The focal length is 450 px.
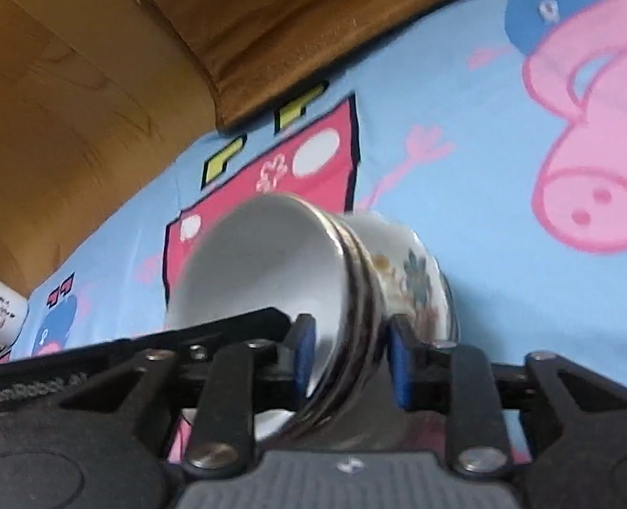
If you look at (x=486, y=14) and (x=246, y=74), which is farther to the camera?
(x=246, y=74)

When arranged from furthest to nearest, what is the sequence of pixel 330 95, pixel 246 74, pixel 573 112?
pixel 246 74 > pixel 330 95 > pixel 573 112

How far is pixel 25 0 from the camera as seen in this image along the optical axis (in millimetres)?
348

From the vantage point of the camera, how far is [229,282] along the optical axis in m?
0.165

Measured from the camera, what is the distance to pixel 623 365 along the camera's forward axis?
0.137 meters

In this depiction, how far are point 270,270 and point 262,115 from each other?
0.269 meters

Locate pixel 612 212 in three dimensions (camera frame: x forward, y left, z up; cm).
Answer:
(16.1, -12.4, 1.5)

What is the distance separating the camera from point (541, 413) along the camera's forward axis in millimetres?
72

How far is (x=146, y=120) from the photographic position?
0.491m

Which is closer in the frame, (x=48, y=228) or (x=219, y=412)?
(x=219, y=412)

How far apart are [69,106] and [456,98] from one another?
0.436 m

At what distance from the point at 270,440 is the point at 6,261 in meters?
0.692

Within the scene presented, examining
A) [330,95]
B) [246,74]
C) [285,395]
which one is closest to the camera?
[285,395]

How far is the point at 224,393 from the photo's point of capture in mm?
79

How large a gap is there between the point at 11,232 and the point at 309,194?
0.554 metres

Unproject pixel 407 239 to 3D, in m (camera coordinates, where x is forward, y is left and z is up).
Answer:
(0.160, -0.033, 0.005)

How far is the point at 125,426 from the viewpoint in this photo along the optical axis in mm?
65

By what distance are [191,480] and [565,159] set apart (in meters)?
0.200

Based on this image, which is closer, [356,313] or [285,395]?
[285,395]

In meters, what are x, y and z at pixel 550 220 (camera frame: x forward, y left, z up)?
(0.179, -0.103, 0.013)

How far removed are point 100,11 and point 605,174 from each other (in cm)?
46.2

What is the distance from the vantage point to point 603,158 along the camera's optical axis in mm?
172

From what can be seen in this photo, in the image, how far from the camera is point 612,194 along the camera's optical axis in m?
0.164
